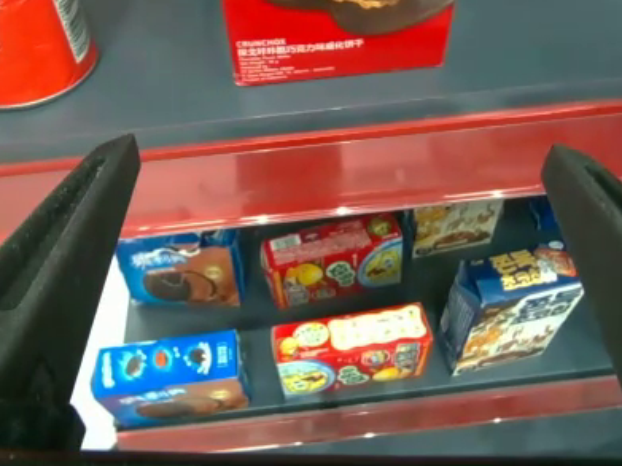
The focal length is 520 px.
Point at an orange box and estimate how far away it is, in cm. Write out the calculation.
Position in the image: (342, 350)
Edge pixels: (277, 362), (431, 337)
Size in the image = sqrt((431 - 277)^2 + (362 - 337)^2) = 156 px
Real size: about 13.9 cm
Depth = focal length * real size / size in the image = 520 * 13.9 / 156 = 46.3 cm
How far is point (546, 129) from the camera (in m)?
0.215
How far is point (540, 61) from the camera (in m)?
0.226
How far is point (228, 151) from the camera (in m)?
0.210
